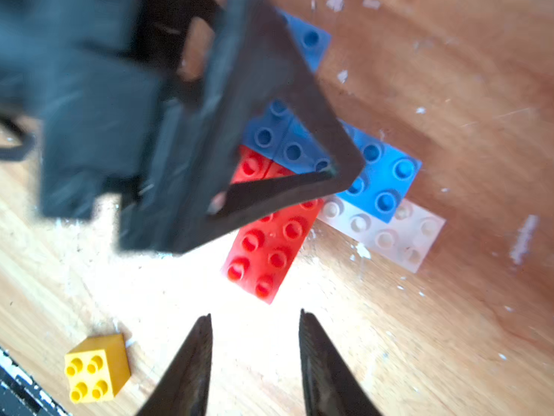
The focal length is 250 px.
Prompt: Which side should the gripper move toward to increase its distance from the yellow brick at (96, 363)?
Response: right

Prompt: Going by the image alone, is the white lego brick at (402, 239) on the right or the left of the yellow brick at (96, 363)?
Response: right

Prompt: Will the fingertips go beyond the yellow brick at (96, 363) if the gripper is pushed forward 7.4 centimetres?
Response: yes

Prompt: To reach the yellow brick at (96, 363), which vertical direction in the picture must the white lego brick at (402, 239) travel?
Response: down

